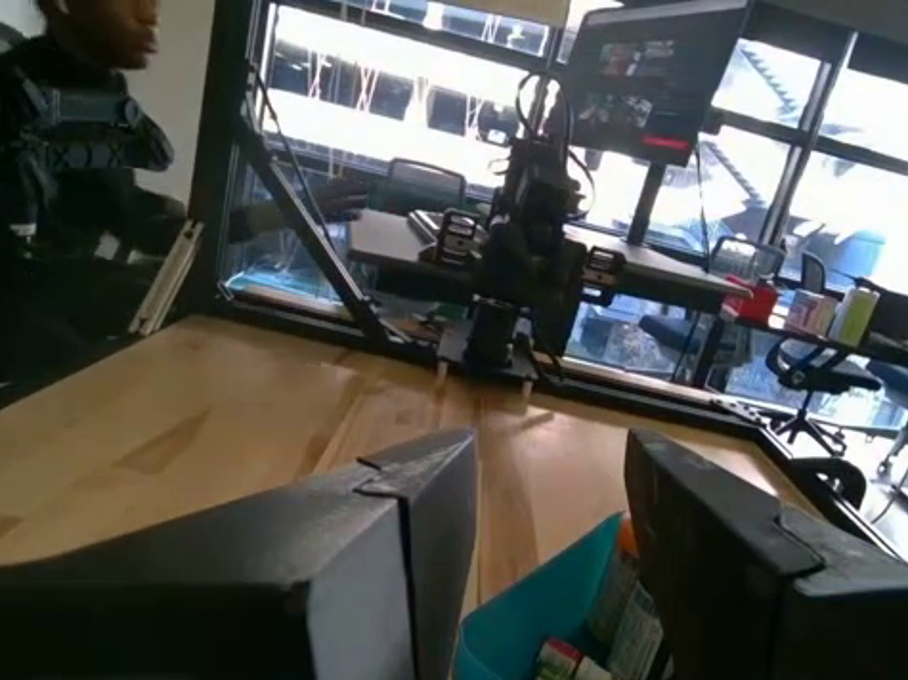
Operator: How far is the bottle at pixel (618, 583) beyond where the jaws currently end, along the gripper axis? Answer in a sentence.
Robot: That'd be 195 millimeters.
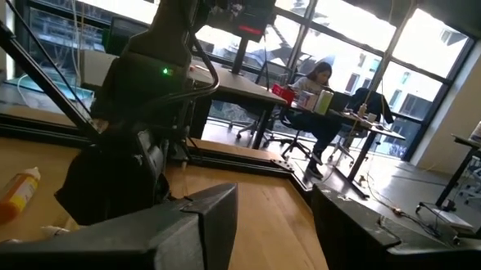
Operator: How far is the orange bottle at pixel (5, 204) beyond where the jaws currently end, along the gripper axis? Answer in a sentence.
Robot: That'd be 202 millimeters.
